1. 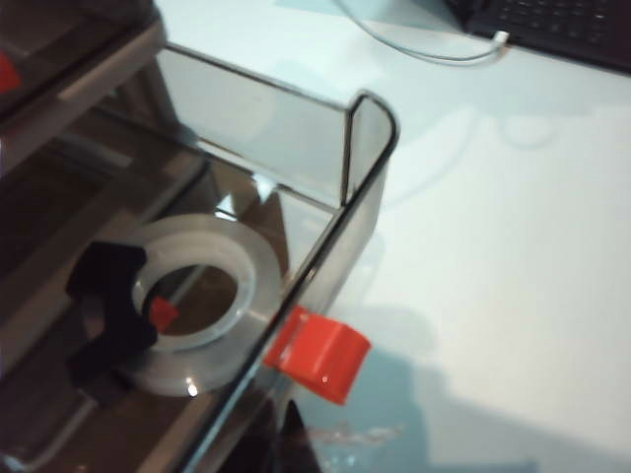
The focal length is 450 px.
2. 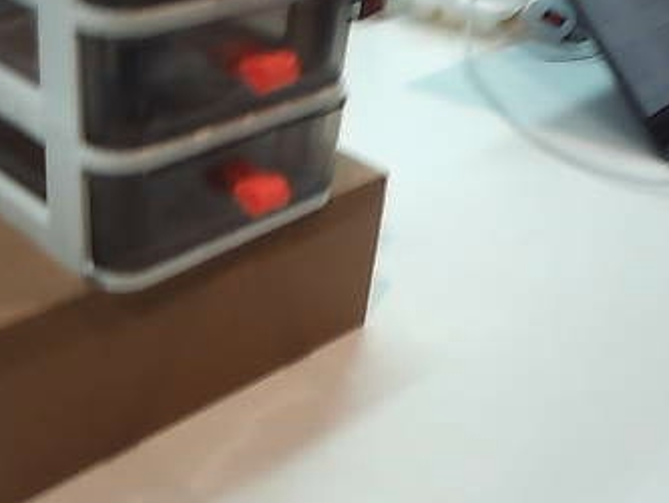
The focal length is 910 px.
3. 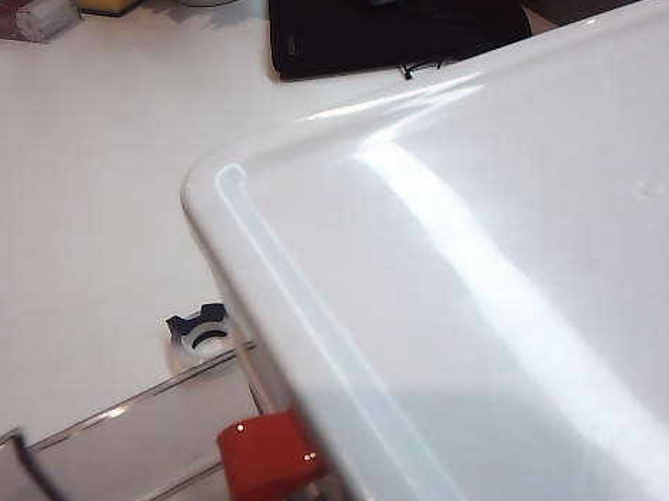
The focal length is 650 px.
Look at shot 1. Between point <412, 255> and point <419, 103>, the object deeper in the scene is point <419, 103>.
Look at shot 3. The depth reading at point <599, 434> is 3.8 inches.
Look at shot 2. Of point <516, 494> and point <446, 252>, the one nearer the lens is point <516, 494>.
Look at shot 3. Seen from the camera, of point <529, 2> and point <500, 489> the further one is point <529, 2>.
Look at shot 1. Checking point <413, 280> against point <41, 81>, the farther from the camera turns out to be point <413, 280>.
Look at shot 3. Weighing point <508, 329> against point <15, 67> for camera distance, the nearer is point <508, 329>.
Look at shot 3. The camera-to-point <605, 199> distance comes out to 5.2 inches.
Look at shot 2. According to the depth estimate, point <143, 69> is 12.1 inches from the camera.
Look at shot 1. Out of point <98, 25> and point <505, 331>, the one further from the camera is point <505, 331>.
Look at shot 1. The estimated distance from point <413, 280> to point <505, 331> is 2.6 inches.
